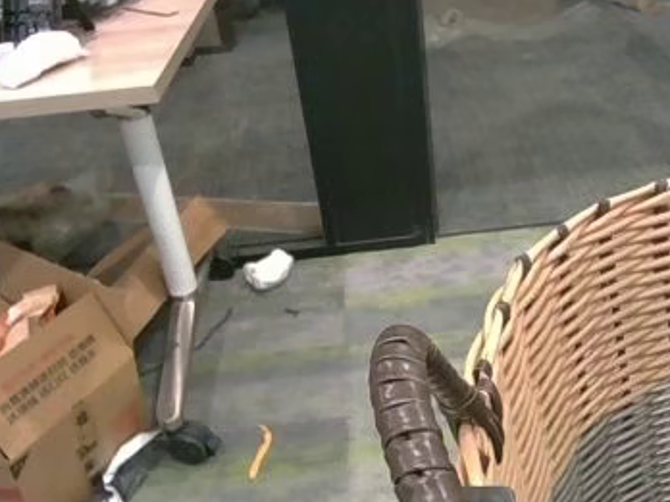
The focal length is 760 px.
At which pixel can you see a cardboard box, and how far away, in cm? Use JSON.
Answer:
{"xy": [8, 389], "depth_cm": 123.0}

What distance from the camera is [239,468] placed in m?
1.413

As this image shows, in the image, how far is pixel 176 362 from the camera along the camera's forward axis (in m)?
1.508

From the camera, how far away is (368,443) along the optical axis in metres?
1.415

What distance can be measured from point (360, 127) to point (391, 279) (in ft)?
1.224

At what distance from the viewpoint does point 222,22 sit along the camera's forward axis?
169.8 cm

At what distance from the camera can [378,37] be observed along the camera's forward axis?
5.551 ft

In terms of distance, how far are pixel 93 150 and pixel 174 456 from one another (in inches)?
34.06

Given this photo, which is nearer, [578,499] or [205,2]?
[578,499]

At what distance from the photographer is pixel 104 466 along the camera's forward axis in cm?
139.8

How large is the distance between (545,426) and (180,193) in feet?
5.709

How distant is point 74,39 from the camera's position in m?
1.149

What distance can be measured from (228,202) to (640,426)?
1.686m

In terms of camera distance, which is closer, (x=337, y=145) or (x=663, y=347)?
(x=663, y=347)

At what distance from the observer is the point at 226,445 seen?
1465 millimetres

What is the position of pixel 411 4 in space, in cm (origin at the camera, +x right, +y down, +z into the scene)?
(16.7, -53.6, 165.4)

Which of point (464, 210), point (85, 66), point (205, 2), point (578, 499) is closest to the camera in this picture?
point (578, 499)

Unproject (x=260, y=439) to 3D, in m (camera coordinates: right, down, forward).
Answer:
(-0.140, 0.363, 1.467)
